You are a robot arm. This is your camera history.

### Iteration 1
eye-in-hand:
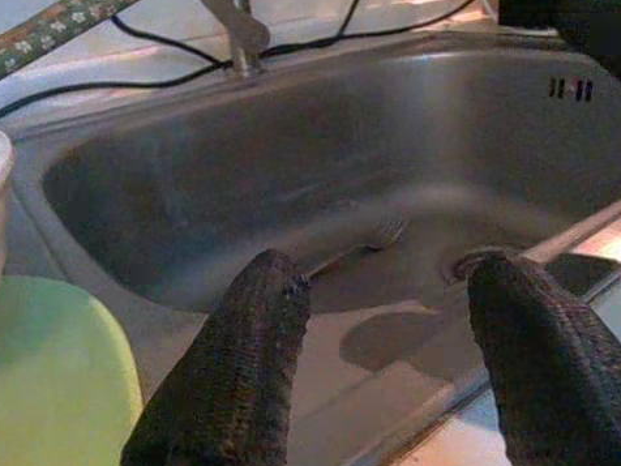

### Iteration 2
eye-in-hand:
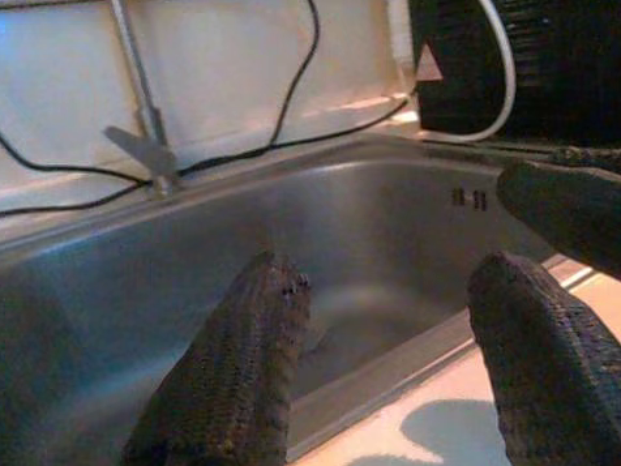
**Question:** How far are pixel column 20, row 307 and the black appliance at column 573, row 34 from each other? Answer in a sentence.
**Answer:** The estimated distance from the black appliance at column 573, row 34 to pixel column 20, row 307 is 52.3 cm.

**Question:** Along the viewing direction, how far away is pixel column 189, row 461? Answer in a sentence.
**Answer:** The estimated depth of pixel column 189, row 461 from the camera is 5.8 cm.

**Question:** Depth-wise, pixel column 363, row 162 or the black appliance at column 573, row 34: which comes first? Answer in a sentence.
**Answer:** Looking at pixel column 363, row 162 and the black appliance at column 573, row 34, what sits nearer the lens is the black appliance at column 573, row 34.

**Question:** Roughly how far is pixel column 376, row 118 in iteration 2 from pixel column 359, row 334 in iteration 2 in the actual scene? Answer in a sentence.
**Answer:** distance from pixel column 376, row 118 in iteration 2 to pixel column 359, row 334 in iteration 2 is roughly 31.2 cm

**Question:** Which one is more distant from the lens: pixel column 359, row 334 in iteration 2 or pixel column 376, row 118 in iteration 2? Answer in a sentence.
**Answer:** In terms of distance to the camera, between pixel column 359, row 334 in iteration 2 and pixel column 376, row 118 in iteration 2 the larger belongs to pixel column 376, row 118 in iteration 2.

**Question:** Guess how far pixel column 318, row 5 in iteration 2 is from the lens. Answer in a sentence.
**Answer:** The distance from the camera to pixel column 318, row 5 in iteration 2 is 66.0 cm.

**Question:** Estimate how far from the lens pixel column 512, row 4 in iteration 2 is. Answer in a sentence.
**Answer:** The depth of pixel column 512, row 4 in iteration 2 is 47.5 cm.

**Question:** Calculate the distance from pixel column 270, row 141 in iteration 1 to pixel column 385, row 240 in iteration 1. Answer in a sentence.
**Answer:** Between pixel column 270, row 141 in iteration 1 and pixel column 385, row 240 in iteration 1, the distance is 16.3 cm.

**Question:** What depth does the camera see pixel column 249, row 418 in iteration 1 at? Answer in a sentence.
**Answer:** Relative to the camera, pixel column 249, row 418 in iteration 1 sits at a depth of 6.4 cm.

